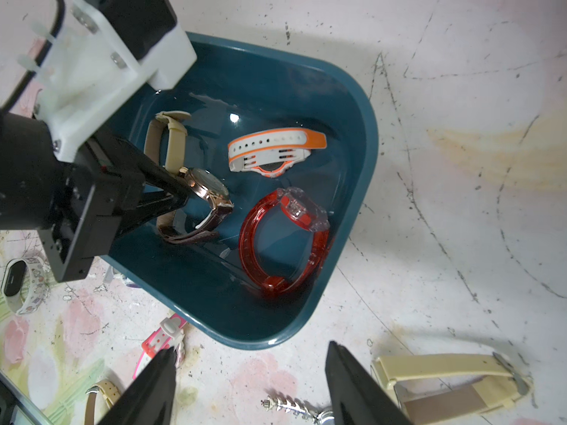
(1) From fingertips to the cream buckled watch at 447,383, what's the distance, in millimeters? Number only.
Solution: 156
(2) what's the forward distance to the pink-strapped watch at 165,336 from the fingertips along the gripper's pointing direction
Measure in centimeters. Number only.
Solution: 8.4
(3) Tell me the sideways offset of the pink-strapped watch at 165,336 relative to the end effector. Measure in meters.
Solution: left by 0.071
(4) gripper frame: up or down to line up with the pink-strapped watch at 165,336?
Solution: down
